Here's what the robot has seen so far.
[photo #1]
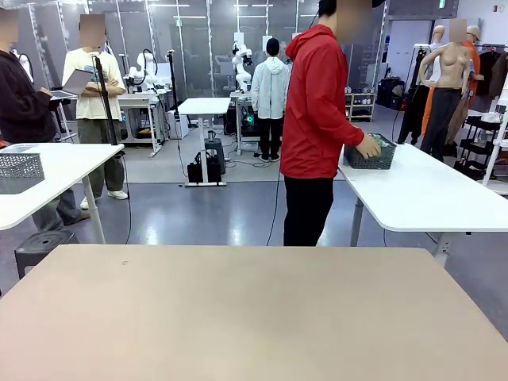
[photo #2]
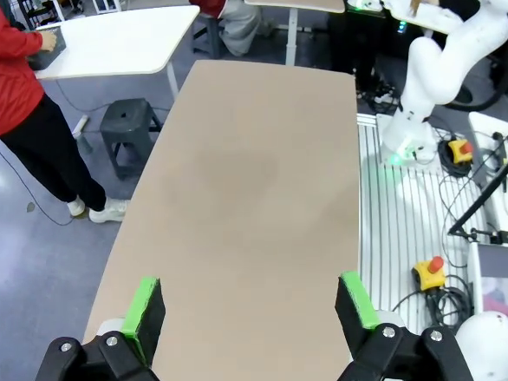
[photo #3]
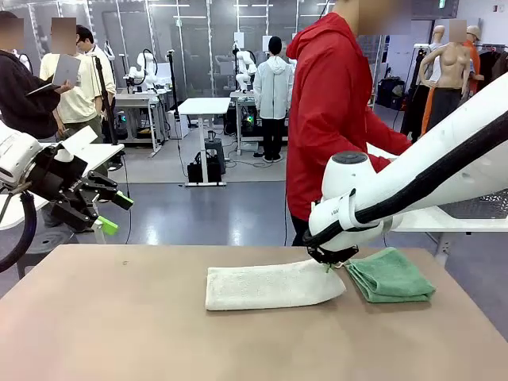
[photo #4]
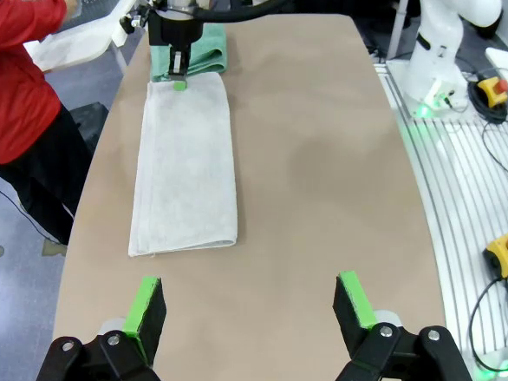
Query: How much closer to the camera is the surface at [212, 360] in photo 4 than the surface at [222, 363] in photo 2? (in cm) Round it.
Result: 22
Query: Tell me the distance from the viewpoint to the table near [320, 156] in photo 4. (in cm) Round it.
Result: 53
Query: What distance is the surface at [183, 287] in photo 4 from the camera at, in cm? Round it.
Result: 43
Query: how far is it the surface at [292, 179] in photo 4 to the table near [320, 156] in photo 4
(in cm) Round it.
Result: 7
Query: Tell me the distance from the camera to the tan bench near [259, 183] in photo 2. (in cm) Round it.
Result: 83
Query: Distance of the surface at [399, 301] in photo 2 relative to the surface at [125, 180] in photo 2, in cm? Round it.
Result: 172
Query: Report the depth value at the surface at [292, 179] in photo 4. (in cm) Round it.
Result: 51
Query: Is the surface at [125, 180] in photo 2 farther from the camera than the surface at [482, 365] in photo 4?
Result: Yes
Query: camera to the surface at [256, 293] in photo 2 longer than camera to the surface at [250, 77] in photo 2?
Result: No
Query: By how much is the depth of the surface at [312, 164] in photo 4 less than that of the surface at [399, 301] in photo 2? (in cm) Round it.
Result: 26
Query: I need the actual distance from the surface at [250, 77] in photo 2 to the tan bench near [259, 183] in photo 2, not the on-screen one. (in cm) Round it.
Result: 45
